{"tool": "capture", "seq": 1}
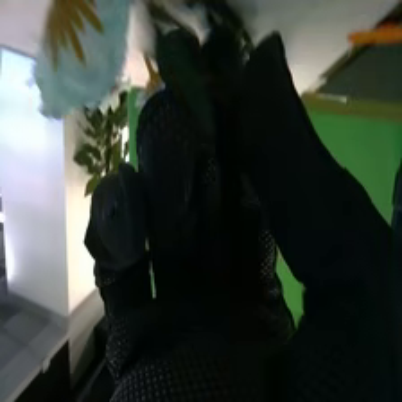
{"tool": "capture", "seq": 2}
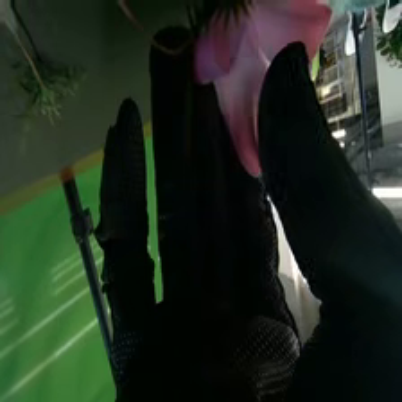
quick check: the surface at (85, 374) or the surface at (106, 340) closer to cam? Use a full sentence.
For the surface at (85, 374) versus the surface at (106, 340), closer to the camera is the surface at (106, 340).
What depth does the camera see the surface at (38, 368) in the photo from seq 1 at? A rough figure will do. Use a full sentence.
The scene depth at the surface at (38, 368) in the photo from seq 1 is 244 cm.
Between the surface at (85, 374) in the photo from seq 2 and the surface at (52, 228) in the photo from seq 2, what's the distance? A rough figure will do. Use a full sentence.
As the crow flies, the surface at (85, 374) in the photo from seq 2 to the surface at (52, 228) in the photo from seq 2 is 49 cm.
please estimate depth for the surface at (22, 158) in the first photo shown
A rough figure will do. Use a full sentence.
Along the camera's viewing axis, the surface at (22, 158) in the first photo shown is 262 cm out.
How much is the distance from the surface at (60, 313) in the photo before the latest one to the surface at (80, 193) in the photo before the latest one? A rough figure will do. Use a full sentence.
The vector from the surface at (60, 313) in the photo before the latest one to the surface at (80, 193) in the photo before the latest one has a length of 99 cm.
